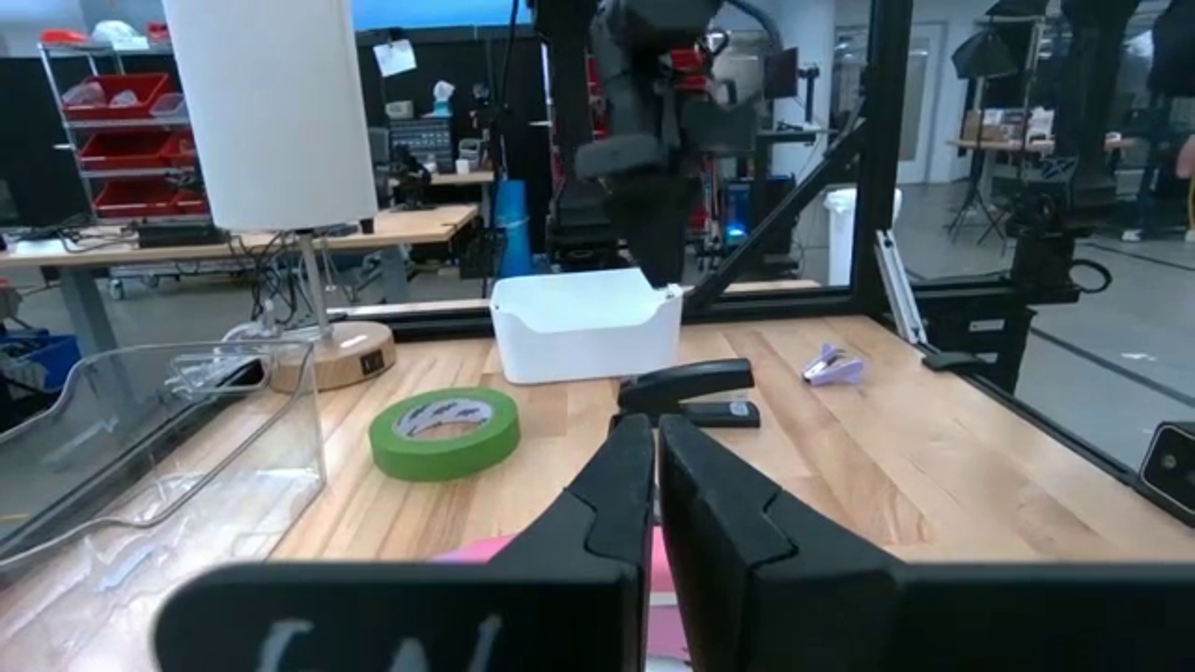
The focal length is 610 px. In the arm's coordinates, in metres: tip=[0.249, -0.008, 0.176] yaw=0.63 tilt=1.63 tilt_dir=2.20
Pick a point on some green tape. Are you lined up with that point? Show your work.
Green tape: at (413, 458)
Spot straight below the gripper: below the image
Offset right in the image ≈ -0.158 m
Offset up in the image ≈ 0.307 m
Image right, in the arm's axes = (cos(yaw), sin(yaw)) = (cos(0.63), sin(0.63)) = (0.808, 0.589)
Image up, in the arm's axes = (-sin(yaw), cos(yaw)) = (-0.589, 0.808)
Move = offset right × image right + offset up × image up = -0.158 × (0.808, 0.589) + 0.307 × (-0.589, 0.808) = (-0.308, 0.155) m
Goal = tip + move = (0.249, -0.008) + (-0.308, 0.155) = (-0.059, 0.147) m
Length of the move = √((-0.308)² + 0.155²) = 0.345 m
Lined up (within 0.02 m)? 0.345 ≥ 0.02, so no
